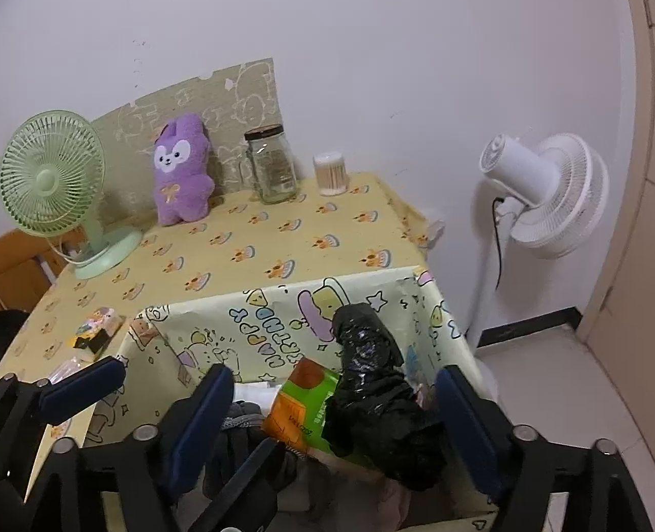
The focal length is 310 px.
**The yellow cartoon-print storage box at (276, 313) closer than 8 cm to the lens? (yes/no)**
No

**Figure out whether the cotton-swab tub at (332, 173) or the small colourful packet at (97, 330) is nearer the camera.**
small colourful packet

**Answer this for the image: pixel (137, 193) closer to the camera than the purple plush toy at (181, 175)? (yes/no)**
No

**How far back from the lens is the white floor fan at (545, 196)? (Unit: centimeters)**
50.2

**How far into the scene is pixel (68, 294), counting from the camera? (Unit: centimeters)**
43.1

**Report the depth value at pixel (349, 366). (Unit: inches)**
5.9

